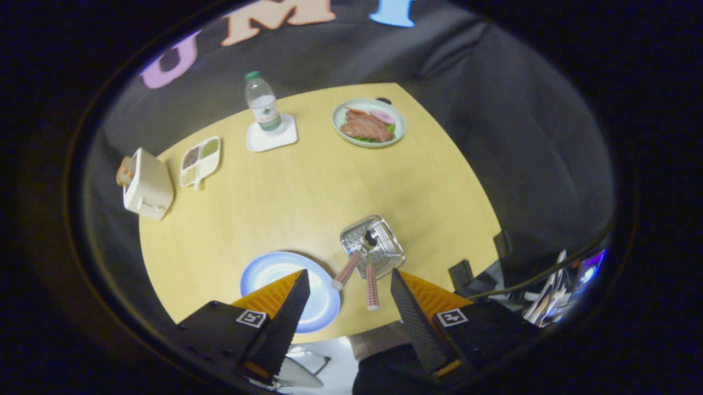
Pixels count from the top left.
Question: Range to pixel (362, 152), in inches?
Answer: 17.4 in.

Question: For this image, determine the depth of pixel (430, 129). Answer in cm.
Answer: 51.7 cm or so.

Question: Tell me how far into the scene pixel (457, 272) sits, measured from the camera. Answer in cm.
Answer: The camera is 32.6 cm from pixel (457, 272).

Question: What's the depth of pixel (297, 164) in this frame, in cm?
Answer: Estimated at 41.1 cm.

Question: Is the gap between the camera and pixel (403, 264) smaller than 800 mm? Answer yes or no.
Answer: yes

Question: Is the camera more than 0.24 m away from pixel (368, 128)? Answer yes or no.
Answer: yes

